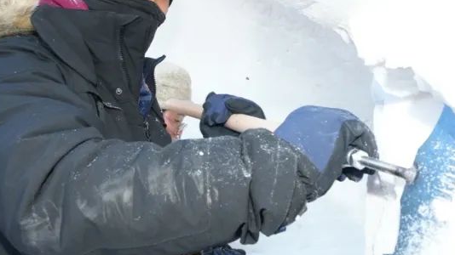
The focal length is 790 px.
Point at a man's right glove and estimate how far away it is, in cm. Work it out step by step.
Location: (327, 143)
Opposite edges: (291, 112), (362, 172)
Size in pixels = sqrt((362 - 291)^2 + (172 - 112)^2) = 93 px
True size ≈ 16.3 cm
Distance = focal length * true size / size in pixels = 790 * 16.3 / 93 = 138.5 cm
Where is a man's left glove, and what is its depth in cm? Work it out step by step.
Location: (224, 112)
Opposite edges: (199, 122), (256, 103)
Size in pixels = sqrt((256 - 199)^2 + (122 - 103)^2) = 60 px
True size ≈ 14.5 cm
Distance = focal length * true size / size in pixels = 790 * 14.5 / 60 = 190.9 cm
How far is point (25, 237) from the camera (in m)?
1.18
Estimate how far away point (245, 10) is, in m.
3.49
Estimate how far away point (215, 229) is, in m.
1.19
